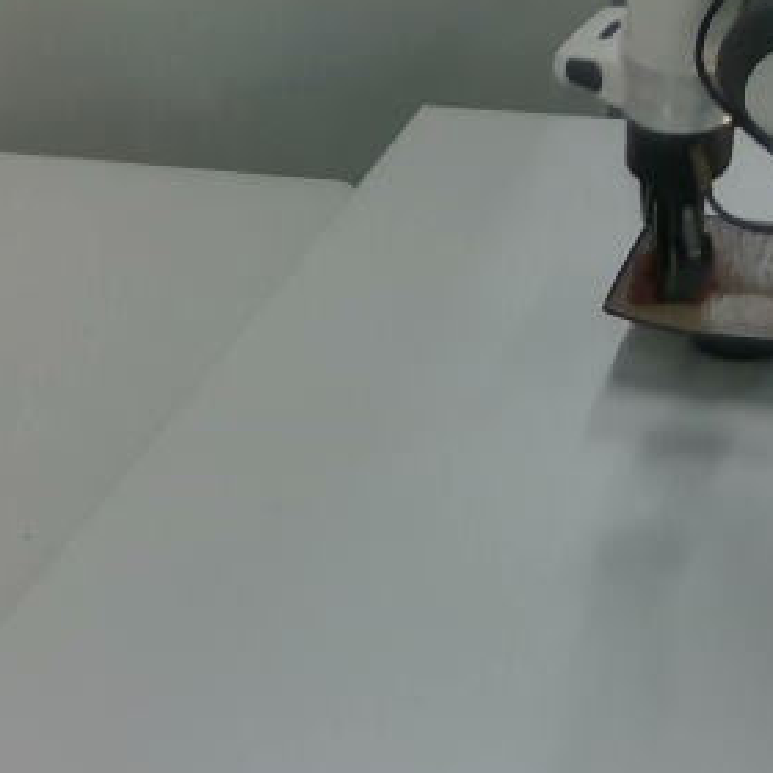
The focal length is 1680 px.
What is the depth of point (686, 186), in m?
1.172
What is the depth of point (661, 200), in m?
1.208
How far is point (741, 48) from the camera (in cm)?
98.5
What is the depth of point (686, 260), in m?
1.190
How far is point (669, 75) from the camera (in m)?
1.094
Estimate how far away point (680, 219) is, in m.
1.189
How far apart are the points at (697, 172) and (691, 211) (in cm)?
3.5
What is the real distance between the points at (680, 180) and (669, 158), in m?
0.021
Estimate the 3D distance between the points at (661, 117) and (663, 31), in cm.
6.5
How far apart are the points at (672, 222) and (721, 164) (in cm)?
5.4
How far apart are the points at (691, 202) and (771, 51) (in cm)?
21.8
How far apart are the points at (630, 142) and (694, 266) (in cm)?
10.2
